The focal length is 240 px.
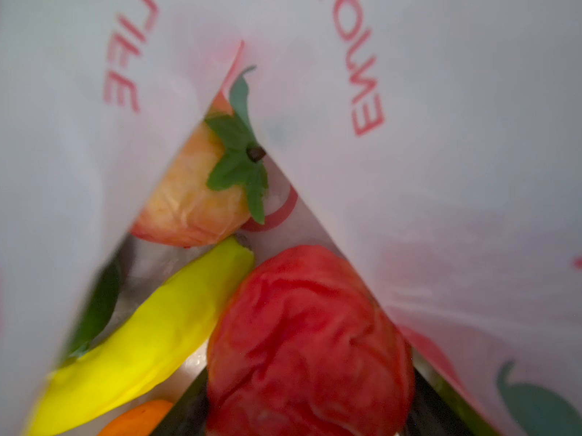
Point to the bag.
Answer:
(479,189)

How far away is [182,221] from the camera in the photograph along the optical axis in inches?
3.53

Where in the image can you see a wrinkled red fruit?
(308, 340)

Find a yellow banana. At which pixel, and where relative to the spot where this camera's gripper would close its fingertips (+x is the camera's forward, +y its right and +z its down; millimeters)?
(119, 358), offset (5, -72, -1)

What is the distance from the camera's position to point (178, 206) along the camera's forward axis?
89 mm

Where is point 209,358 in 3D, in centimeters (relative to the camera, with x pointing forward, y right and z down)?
(7.8, -2.6, 4.2)

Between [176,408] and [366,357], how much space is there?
0.182ft

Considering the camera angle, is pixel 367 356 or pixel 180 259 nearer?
pixel 367 356

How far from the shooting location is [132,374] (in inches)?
3.81

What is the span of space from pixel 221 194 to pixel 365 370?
70 millimetres

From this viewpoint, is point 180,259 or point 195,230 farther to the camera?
point 180,259

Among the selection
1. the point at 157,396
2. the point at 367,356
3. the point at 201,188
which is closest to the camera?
the point at 367,356

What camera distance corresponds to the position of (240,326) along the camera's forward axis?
0.075 meters

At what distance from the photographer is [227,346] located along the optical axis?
74 millimetres

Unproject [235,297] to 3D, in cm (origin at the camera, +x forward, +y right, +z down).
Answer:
(8.5, -1.9, 2.6)

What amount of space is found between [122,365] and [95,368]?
13mm

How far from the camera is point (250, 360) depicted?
70 mm

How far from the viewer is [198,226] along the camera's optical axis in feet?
0.299

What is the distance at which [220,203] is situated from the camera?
9.1 centimetres

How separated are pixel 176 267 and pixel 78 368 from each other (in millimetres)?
51
